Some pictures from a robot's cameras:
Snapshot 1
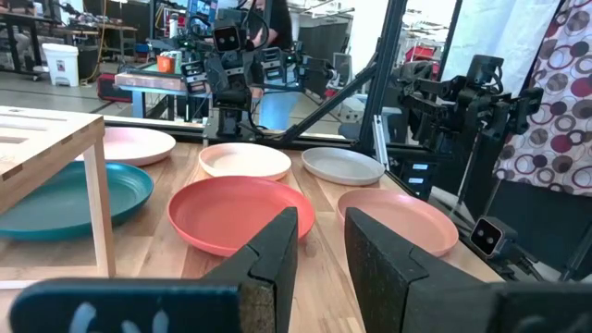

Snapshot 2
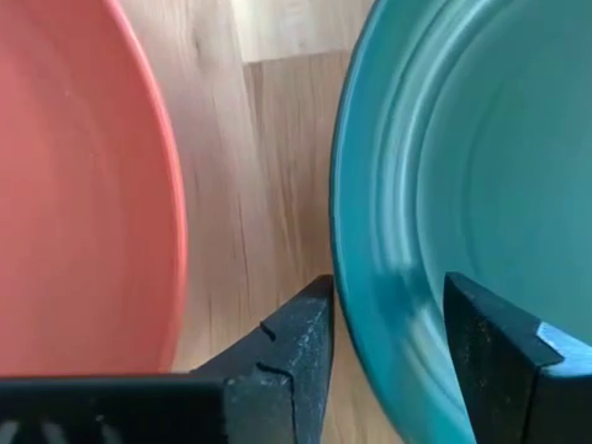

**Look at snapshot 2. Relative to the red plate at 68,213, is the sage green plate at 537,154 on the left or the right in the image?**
right

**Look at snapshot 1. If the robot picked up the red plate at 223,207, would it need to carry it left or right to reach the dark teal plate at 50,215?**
left

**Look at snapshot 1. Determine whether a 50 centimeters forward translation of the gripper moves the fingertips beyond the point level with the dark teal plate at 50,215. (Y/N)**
Y

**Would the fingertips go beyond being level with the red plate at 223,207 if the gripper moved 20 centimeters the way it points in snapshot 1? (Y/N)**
N

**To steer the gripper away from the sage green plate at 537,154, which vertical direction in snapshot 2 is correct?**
down

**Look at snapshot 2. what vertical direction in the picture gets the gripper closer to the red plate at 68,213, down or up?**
up

